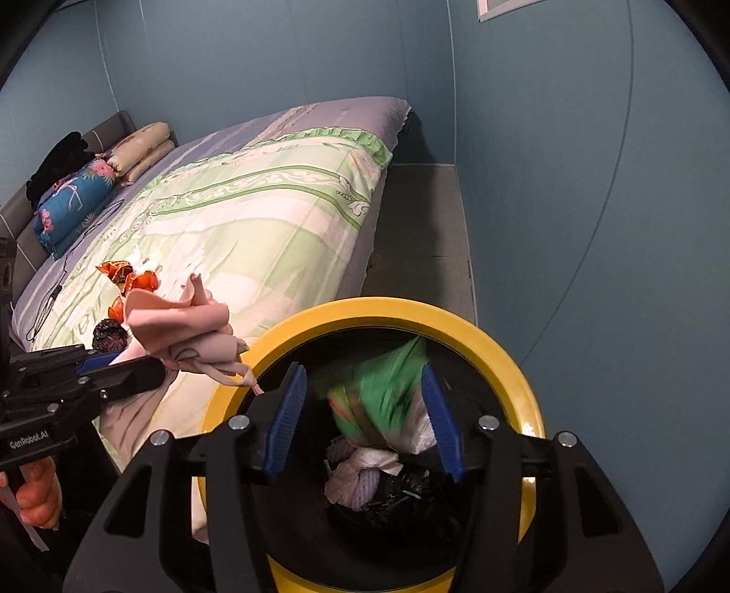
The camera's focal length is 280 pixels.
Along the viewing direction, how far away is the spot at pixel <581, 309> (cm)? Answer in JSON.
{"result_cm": 24}

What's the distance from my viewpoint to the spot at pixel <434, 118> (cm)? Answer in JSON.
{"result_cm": 137}

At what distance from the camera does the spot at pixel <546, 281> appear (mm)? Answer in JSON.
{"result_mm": 338}

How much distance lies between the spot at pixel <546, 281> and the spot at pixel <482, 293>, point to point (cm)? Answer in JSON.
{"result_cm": 48}

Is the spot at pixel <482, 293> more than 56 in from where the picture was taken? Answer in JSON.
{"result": false}

